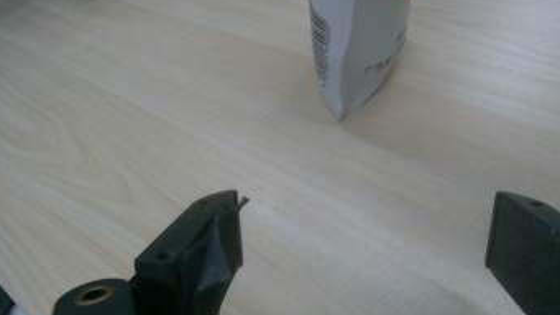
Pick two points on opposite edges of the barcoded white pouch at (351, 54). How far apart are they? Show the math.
True size ≈ 4.0 cm
Edge pixels: (314, 54), (396, 54)
Size in pixels = 396 − 314 = 82 px
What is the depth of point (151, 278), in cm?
6.4
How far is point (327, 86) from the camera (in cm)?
17.9
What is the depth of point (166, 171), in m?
0.19
